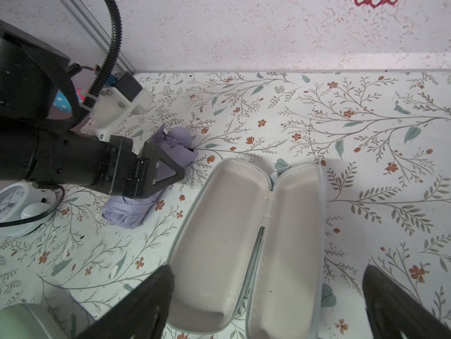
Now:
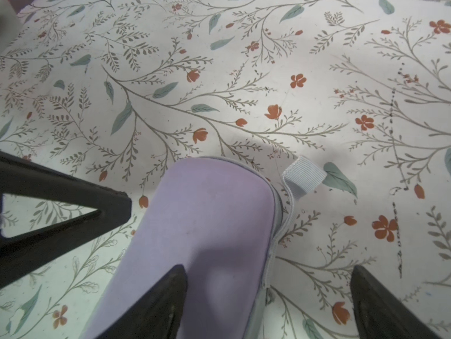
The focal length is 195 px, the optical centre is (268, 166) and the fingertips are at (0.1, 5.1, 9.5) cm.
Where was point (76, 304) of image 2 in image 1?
[148, 255]
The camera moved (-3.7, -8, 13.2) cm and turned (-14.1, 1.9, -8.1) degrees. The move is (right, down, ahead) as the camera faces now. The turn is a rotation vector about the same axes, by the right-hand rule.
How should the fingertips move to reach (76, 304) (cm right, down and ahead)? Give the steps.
Match in image 1: (148, 255)
Lens distortion: small
Without the rotation = (148, 255) rotated by (14.1, -1.9, 8.1) degrees = (140, 186)
Parallax in y = 186 - 304 = -118 px
Pixels from centre = 186 - 166 = 20 px
Depth = (focal length · move down - pixels from centre · move ahead) / parallax = (195 · (-8) - 20 · 13.2) / (-118) = (-1560 - 264) / (-118) = -1824 / (-118) = 15.5 cm
Right of the camera ≈ -15.4 cm
Down from the camera ≈ 10.3 cm
Offset = (right, down, depth) - fingertips = (-15.4, 10.3, 15.5) - (0.1, 5.1, 9.5) = (-15.5, 5.2, 6.0) cm
Would the fingertips close on that exact spot? no
